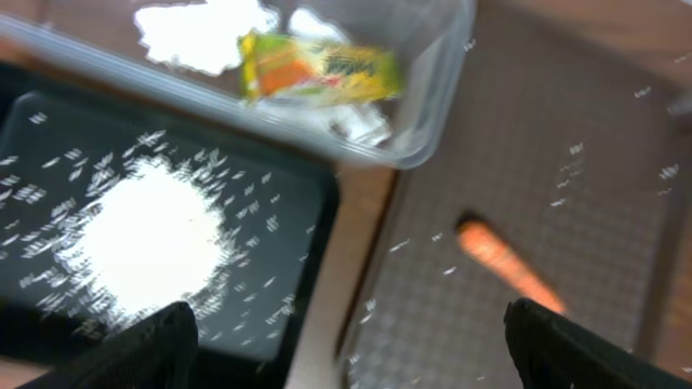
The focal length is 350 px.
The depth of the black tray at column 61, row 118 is 27.1cm.
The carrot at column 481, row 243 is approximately 2.6cm in width.
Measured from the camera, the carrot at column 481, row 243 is 31.6cm away.
